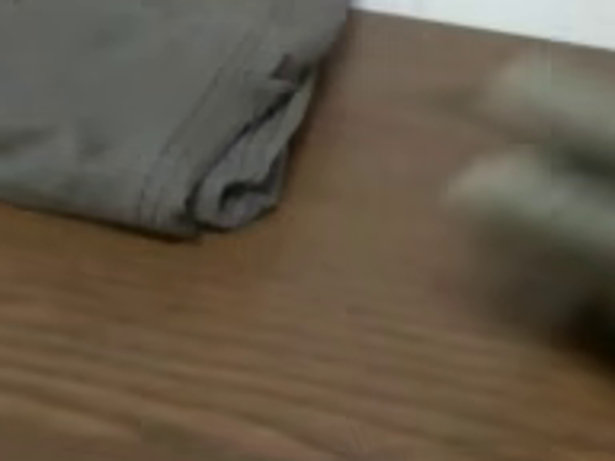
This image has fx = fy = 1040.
Operator: Depth of pixel (1, 344) from the viewer?
a. 14.4 in b. 25.3 in
Robot: a. 14.4 in
Operator: Which is closest to the camera between pixel (232, 452) and pixel (434, 110)?
a. pixel (434, 110) b. pixel (232, 452)
Robot: b. pixel (232, 452)
Operator: Estimate how far pixel (123, 14) lies from pixel (341, 388) in the physical scene.
a. 4.1 in b. 30.4 in c. 7.9 in d. 15.5 in
Robot: c. 7.9 in
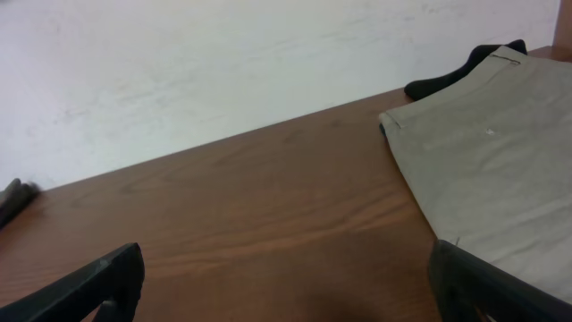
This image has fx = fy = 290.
Operator: Depth of pixel (374, 131) from the viewer?
a. 4.8 in b. 9.5 in c. 18.8 in d. 2.4 in
Robot: c. 18.8 in
Operator: Which is closest to the camera between pixel (282, 129) and pixel (113, 282)?
a. pixel (282, 129) b. pixel (113, 282)
Robot: b. pixel (113, 282)
Operator: Estimate how far pixel (361, 41) lies from pixel (374, 131) in the physical scene.
a. 6.9 in b. 11.5 in
Robot: a. 6.9 in
